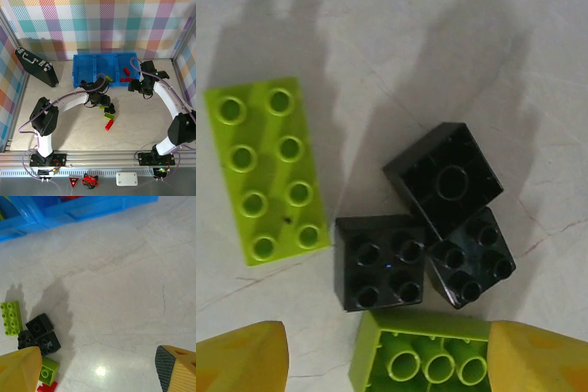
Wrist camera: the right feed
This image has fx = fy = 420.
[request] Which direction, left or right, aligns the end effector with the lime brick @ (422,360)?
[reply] right
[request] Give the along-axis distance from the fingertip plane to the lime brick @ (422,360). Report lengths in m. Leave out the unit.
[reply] 0.052
